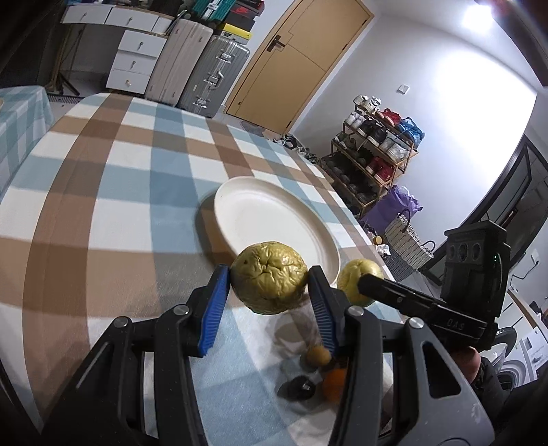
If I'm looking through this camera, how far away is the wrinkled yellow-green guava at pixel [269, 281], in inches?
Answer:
4.2 in
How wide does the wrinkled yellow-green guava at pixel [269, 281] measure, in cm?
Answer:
4.3 cm
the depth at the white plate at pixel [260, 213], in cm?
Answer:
31.1 cm
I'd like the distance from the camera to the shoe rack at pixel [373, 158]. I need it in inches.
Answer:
60.6 in
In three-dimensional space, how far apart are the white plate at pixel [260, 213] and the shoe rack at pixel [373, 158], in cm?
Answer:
157.8 cm
